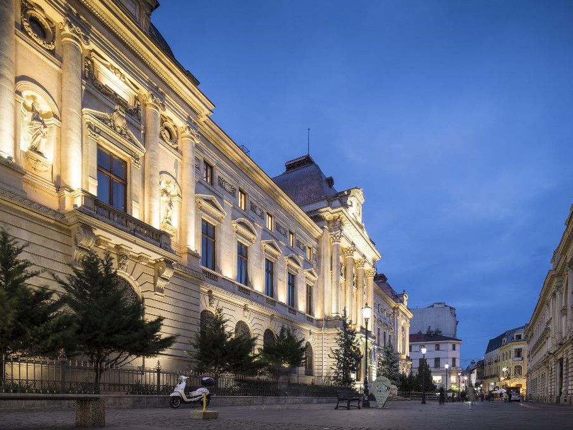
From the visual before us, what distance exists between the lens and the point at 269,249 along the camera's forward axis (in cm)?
3750

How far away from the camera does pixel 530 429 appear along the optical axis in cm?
1176

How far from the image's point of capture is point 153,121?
2423 cm

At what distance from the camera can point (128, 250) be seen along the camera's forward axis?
68.1 ft

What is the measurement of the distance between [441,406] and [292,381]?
1031 cm

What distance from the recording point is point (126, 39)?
22.7m

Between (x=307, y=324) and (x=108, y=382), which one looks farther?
(x=307, y=324)

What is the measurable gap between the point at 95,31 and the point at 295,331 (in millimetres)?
26138

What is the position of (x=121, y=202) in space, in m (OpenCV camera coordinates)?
(-6.80, -0.53, 22.64)

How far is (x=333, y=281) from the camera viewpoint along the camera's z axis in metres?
48.0

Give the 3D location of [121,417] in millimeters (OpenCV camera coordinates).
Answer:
(-3785, 4650, 12651)

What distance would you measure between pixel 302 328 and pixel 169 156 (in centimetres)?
2108

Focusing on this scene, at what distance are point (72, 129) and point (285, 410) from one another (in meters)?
13.2

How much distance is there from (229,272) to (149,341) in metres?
15.6

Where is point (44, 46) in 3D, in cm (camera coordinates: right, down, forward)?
(-842, -585, 1920)

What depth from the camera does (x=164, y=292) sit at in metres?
23.3

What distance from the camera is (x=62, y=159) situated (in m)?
19.1

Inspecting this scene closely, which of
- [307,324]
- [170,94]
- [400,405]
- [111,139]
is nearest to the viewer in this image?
[111,139]

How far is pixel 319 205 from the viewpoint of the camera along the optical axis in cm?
4891

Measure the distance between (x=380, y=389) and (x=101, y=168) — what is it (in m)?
16.5

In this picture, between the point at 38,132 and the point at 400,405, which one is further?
the point at 400,405

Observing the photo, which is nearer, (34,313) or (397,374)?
(34,313)

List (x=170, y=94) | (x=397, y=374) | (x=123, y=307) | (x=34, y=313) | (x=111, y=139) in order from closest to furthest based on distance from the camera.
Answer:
(x=34, y=313), (x=123, y=307), (x=111, y=139), (x=170, y=94), (x=397, y=374)
